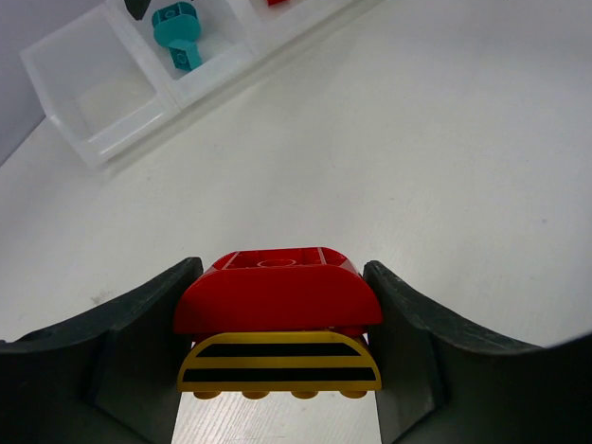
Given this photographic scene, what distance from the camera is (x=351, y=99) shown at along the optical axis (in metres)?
0.418

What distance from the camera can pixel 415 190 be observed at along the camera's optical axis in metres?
0.355

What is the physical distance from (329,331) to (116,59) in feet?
1.736

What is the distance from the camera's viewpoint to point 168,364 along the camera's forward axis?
0.109 meters

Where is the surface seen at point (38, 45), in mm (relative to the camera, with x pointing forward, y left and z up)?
(444, 312, 213)

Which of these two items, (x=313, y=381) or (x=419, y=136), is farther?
(x=419, y=136)

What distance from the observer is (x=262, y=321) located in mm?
107

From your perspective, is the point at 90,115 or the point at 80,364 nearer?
the point at 80,364

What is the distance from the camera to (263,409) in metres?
0.295

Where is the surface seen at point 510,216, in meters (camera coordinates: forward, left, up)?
(0.327, -0.190, 0.005)

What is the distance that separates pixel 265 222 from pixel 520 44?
34.3cm

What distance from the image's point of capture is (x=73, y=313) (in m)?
0.363

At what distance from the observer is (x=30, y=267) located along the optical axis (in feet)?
1.301

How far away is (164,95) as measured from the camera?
0.405 metres

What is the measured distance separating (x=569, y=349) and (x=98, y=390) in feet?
0.253

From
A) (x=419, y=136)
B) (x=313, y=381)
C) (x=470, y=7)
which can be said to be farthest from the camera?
(x=470, y=7)

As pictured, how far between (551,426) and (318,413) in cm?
27.3

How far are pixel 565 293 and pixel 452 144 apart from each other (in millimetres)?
166

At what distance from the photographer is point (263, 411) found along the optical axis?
294mm

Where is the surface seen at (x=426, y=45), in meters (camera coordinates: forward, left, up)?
(0.433, -0.153, 0.206)

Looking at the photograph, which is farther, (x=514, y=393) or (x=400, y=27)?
(x=400, y=27)

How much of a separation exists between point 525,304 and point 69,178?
497mm

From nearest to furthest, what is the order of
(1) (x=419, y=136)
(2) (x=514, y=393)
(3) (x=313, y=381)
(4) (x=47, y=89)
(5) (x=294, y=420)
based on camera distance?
1. (2) (x=514, y=393)
2. (3) (x=313, y=381)
3. (5) (x=294, y=420)
4. (1) (x=419, y=136)
5. (4) (x=47, y=89)
